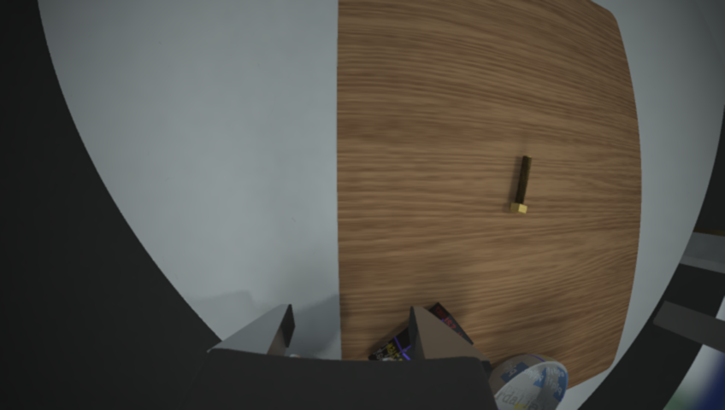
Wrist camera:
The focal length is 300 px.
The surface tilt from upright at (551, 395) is 11°.
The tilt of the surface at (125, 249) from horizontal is 0°.
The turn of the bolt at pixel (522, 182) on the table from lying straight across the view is 76°.
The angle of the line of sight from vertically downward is 8°.
